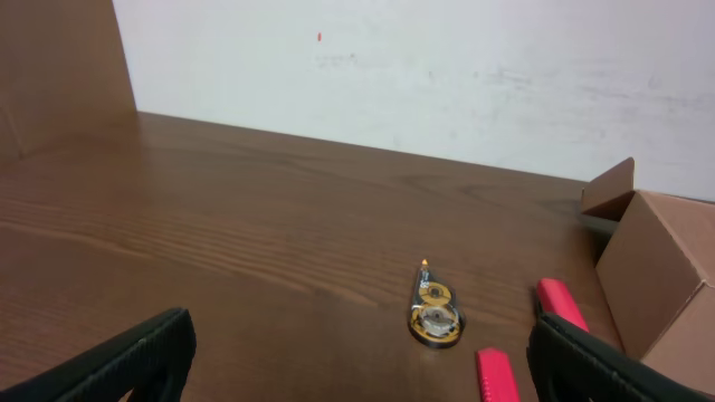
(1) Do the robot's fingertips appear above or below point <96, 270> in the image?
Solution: below
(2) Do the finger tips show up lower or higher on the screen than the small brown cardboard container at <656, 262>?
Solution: lower
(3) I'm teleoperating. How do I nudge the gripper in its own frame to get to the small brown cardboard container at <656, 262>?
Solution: right: 23.9 cm, down: 9.9 cm, forward: 16.7 cm
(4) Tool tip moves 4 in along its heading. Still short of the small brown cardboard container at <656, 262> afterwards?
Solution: yep
